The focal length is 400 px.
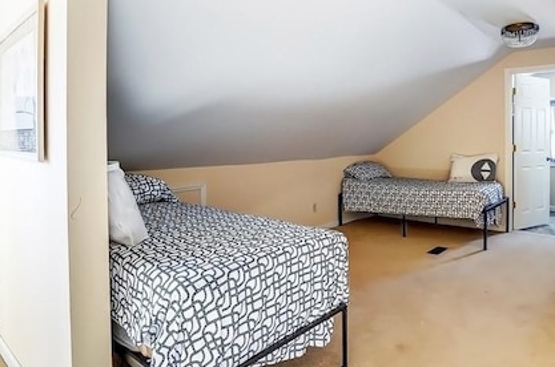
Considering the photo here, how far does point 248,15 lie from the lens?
2175 mm

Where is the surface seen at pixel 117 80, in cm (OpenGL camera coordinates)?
(-91, 60, -235)

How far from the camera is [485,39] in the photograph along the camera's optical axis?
3.65 m

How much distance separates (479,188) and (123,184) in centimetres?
374

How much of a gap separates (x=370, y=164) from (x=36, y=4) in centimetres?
429

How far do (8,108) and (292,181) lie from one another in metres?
3.04

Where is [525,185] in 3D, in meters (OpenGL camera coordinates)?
(3.08, -0.02, -4.68)

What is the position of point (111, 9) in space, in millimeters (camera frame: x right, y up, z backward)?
(-758, 804, -1851)

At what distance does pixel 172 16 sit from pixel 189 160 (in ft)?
6.16

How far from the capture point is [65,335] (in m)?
1.66

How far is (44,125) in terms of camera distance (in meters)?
1.68

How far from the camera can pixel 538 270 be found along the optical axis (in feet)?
11.0

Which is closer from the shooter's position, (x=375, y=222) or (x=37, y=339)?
(x=37, y=339)

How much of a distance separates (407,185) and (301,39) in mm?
2780

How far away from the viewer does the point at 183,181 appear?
3.87 meters

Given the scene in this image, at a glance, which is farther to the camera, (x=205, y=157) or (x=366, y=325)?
(x=205, y=157)

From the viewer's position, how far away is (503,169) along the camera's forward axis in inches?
181

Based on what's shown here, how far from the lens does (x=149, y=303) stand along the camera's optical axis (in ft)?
5.13

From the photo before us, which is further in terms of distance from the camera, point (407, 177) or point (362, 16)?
point (407, 177)

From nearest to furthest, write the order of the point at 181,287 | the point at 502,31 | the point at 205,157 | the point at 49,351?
the point at 181,287 < the point at 49,351 < the point at 502,31 < the point at 205,157

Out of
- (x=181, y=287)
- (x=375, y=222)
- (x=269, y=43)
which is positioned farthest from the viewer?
(x=375, y=222)

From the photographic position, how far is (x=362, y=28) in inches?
108

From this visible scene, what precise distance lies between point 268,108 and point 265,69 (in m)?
0.58
